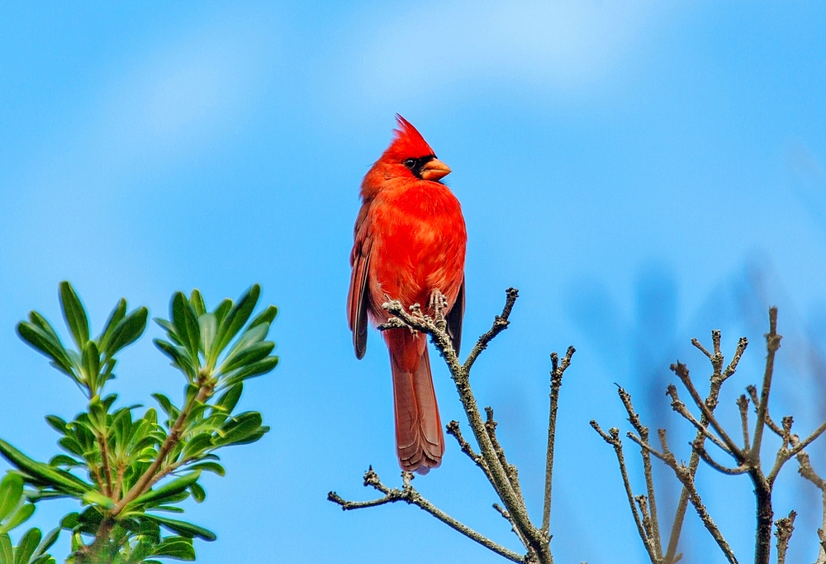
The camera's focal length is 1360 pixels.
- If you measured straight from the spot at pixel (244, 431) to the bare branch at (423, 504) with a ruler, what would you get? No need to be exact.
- Approx. 8 inches
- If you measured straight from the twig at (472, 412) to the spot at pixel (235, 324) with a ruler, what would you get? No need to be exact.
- Approx. 9 inches
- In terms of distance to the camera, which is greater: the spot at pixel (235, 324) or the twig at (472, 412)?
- The twig at (472, 412)
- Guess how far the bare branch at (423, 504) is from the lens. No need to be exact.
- Approx. 31 inches
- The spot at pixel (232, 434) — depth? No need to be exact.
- Approx. 24 inches
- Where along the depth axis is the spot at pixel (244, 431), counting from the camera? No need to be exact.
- Approx. 24 inches
